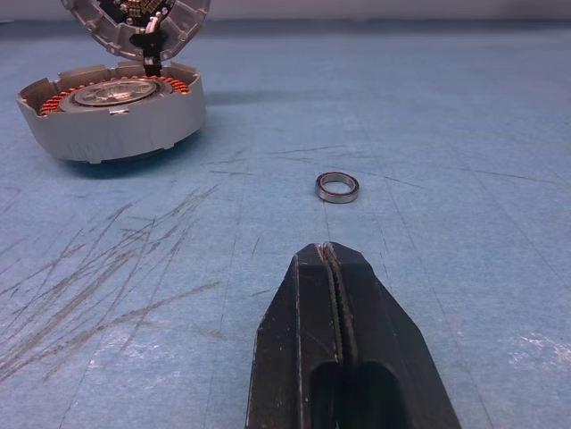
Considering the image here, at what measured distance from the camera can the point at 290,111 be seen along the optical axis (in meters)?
0.238

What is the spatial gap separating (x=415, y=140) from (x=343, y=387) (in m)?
0.174

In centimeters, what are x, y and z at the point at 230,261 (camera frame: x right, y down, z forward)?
(-1.9, 1.7, 13.0)

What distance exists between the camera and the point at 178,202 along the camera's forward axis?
0.158 m

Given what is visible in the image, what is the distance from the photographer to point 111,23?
0.199 m

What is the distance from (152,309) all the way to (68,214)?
0.072m

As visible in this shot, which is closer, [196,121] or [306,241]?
[306,241]

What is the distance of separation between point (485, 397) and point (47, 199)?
7.34 inches

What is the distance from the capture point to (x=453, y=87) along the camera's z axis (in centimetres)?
28.1

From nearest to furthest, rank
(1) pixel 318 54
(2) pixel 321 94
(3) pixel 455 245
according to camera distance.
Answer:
(3) pixel 455 245
(2) pixel 321 94
(1) pixel 318 54

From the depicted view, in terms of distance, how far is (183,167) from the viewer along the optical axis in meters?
0.183

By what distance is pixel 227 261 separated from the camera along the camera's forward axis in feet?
0.426

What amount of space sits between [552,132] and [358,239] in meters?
0.167

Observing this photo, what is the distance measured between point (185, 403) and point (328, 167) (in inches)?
5.00

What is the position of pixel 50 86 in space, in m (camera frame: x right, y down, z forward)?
(-0.126, -0.070, 0.187)

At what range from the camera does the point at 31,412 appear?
89 mm

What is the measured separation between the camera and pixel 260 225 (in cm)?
14.6

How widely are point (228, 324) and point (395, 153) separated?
134mm

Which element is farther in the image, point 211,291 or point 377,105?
point 377,105

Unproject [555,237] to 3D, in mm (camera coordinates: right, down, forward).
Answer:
(112, 9, 143)

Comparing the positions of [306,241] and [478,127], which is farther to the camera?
[478,127]

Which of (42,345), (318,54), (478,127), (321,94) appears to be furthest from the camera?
(318,54)

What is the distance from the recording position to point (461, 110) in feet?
0.793
